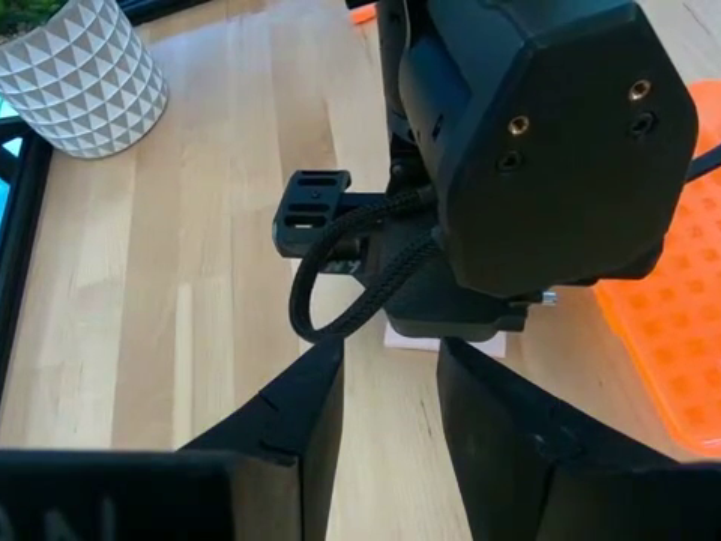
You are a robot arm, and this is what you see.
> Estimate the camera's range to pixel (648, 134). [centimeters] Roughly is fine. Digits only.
11
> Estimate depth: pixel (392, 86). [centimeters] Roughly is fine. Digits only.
19
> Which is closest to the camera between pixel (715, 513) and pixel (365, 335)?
pixel (715, 513)
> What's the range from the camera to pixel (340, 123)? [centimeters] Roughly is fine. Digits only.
42
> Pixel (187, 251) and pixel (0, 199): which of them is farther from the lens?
pixel (0, 199)
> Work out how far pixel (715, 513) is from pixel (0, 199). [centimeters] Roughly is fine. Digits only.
57
